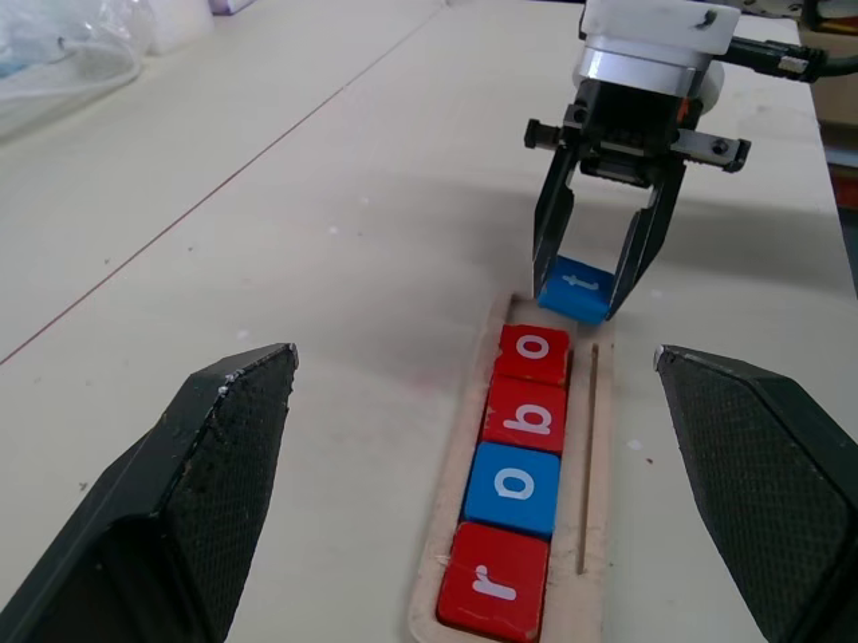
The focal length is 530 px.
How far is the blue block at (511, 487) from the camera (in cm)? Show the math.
Physical size ≈ 3.2 cm
Endpoints: (471, 478), (557, 498)
Size in the image = √((557 − 471)² + (498 − 478)²) = 88 px
Depth = focal length × physical size / size in the image = 530 × 3.2 / 88 = 19.3 cm
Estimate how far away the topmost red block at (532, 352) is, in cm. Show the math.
Physical size ≈ 3.0 cm
Endpoints: (501, 347), (568, 359)
Size in the image = √((568 − 501)² + (359 − 347)²) = 68 px
Depth = focal length × physical size / size in the image = 530 × 3.0 / 68 = 23.4 cm
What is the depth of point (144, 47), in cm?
47.3
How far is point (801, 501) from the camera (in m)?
0.06
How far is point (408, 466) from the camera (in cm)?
20.6
